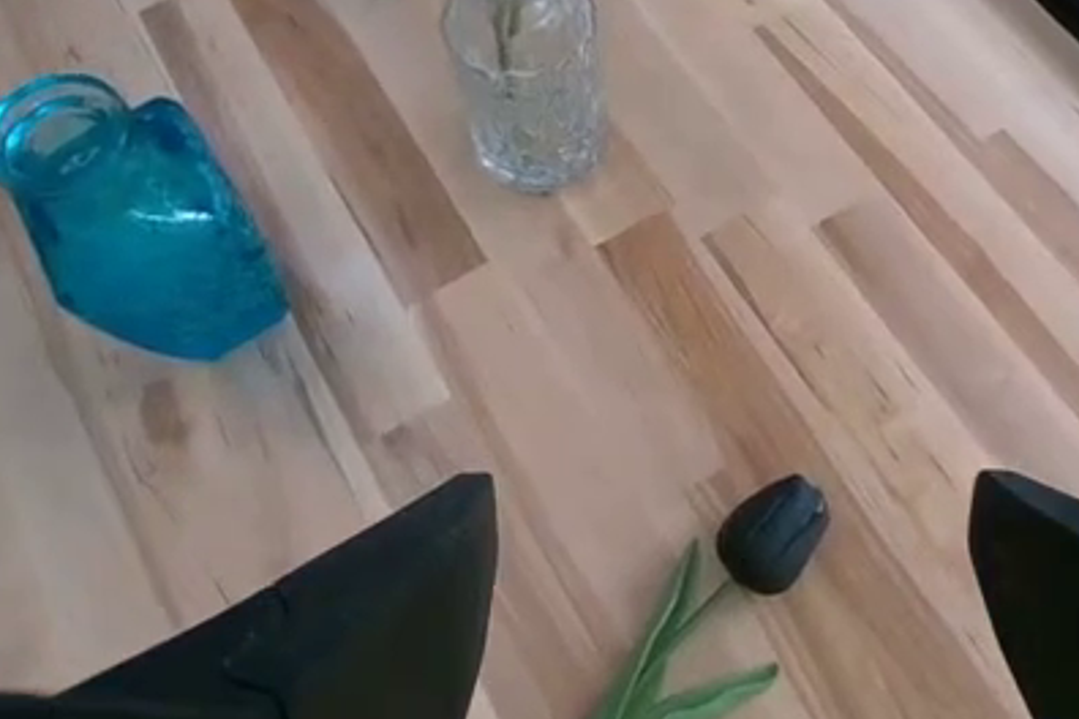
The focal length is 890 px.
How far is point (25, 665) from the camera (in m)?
0.340
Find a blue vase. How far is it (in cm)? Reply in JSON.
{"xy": [145, 235], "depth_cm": 30.4}
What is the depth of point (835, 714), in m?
0.336
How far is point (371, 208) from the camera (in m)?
0.419
